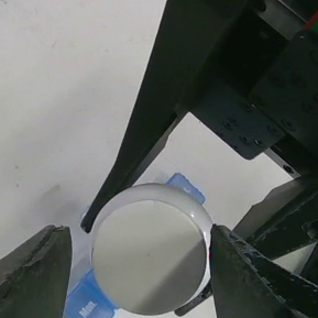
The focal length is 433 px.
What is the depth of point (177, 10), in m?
0.132
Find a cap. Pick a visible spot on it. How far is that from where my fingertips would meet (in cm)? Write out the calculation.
Where the fingertips would meet: at (138, 234), depth ≈ 14.9 cm
Cap: at (149, 249), depth ≈ 14.4 cm
Ahead = object depth - fingertip depth = 14.4 - 14.9 = -0.5 cm
Right of the fingertips ≈ 0.4 cm
Down from the fingertips ≈ 0.5 cm
Total distance = sqrt(ahead^2 + right^2 + down^2) = sqrt((-0.5)^2 + 0.4^2 + 0.5^2) = 0.8 cm
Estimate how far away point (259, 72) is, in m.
0.164
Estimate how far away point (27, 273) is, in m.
0.096
